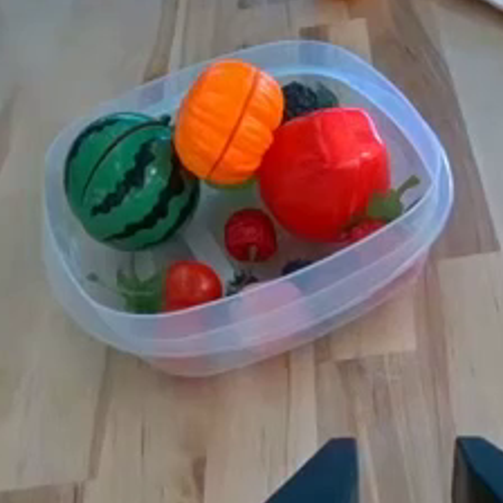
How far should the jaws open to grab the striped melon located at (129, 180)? approximately 4.9 cm
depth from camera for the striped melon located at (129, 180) approximately 30.0 cm
